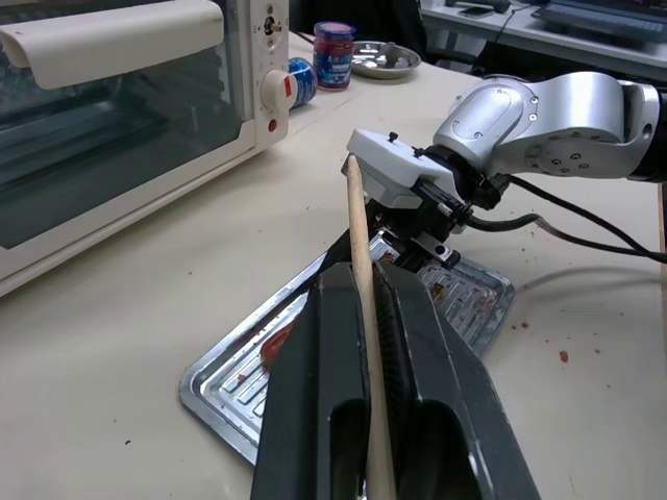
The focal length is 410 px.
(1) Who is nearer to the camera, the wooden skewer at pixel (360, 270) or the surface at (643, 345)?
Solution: the wooden skewer at pixel (360, 270)
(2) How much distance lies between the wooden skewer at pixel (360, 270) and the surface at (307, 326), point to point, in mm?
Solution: 27 mm
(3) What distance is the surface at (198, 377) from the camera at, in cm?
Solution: 23.6 cm
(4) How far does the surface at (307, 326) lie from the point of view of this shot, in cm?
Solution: 7.3 cm
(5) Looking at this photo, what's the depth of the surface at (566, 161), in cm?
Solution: 26.5 cm
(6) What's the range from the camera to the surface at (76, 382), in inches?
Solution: 9.1 in
